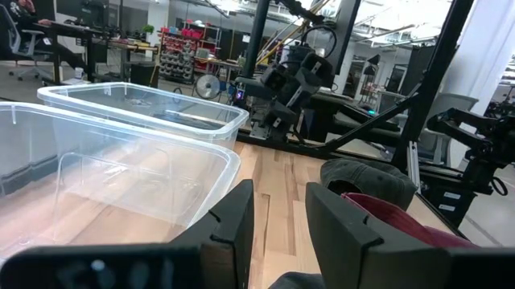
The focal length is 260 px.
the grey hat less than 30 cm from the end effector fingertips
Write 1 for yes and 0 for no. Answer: 0
